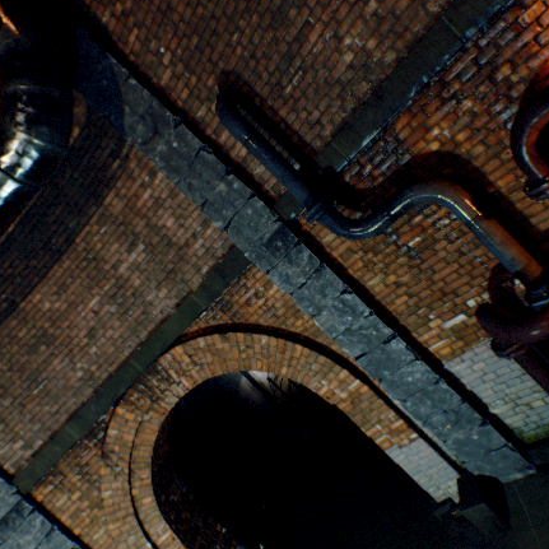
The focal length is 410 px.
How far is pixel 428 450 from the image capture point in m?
5.42

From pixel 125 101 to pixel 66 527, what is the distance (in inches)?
235

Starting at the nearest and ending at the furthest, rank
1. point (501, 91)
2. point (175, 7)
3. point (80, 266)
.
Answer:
point (501, 91), point (175, 7), point (80, 266)

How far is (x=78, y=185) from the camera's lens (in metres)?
5.47

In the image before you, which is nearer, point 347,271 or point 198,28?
point 198,28

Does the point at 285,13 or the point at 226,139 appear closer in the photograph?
the point at 285,13

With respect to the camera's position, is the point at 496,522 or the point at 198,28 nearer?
the point at 198,28

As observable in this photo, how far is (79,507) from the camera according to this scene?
20.0 ft

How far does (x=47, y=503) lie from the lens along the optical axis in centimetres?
602

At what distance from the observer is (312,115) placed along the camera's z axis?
13.4 ft

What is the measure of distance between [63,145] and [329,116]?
2.72 m

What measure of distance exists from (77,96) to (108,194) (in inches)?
48.7

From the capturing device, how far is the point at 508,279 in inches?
161

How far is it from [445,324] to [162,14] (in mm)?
4563

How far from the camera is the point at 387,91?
3.52m

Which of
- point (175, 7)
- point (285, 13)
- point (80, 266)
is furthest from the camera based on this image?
point (80, 266)

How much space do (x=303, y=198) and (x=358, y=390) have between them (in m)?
2.74

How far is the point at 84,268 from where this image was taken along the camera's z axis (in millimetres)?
5778

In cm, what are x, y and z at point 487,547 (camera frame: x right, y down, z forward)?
(258, 329, 500)

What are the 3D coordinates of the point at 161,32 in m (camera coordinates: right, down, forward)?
(-1.21, -2.60, 4.31)

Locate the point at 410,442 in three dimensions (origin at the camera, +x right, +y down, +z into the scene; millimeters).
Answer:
(1808, 2219, 5449)

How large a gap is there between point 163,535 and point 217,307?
3636 millimetres

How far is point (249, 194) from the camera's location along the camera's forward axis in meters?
4.63
